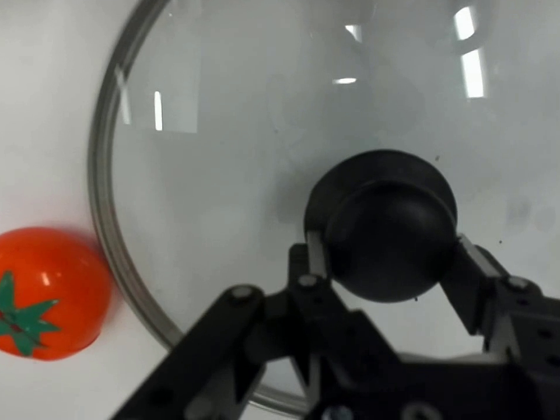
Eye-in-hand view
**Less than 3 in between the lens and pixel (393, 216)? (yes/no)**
no

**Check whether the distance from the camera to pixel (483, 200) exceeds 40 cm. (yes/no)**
no

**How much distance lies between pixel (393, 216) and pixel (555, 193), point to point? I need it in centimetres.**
approximately 11.7 cm

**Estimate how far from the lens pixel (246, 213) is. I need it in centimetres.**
approximately 21.7 cm

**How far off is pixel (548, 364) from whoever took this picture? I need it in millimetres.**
approximately 85 mm

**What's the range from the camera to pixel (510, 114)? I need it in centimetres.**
approximately 19.6 cm

